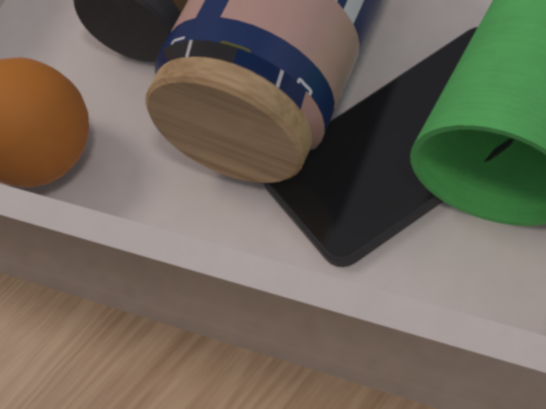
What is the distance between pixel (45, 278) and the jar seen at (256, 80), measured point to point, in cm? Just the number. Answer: 14.7
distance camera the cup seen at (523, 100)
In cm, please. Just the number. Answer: 42.0
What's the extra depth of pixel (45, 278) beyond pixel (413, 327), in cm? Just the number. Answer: 11.3
